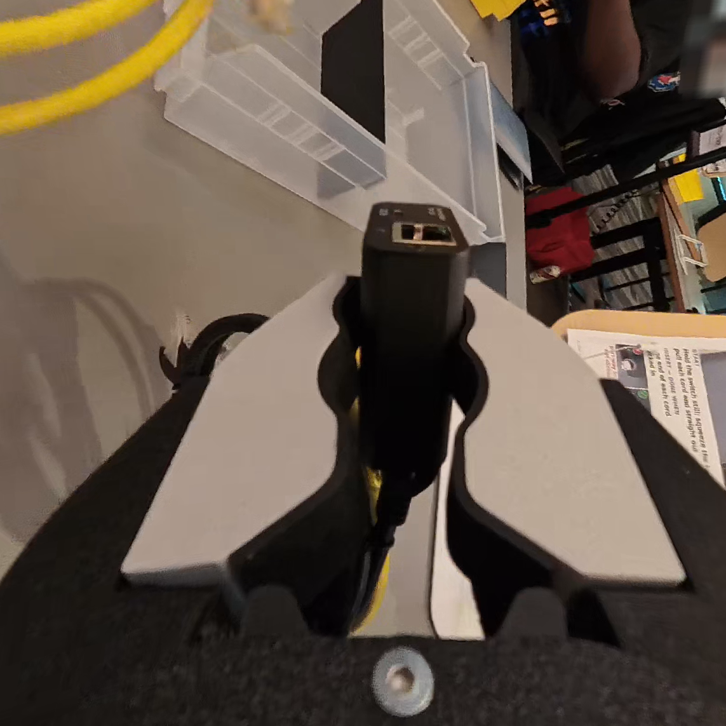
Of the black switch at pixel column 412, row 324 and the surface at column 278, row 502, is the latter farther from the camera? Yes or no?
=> no
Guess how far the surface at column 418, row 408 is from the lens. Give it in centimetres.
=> 11.0 cm
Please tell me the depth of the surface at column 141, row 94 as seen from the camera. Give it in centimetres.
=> 32.3 cm
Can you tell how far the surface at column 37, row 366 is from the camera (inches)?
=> 10.2 in
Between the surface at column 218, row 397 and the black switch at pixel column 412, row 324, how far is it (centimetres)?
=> 3.8 cm
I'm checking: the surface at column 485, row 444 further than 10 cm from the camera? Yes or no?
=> no
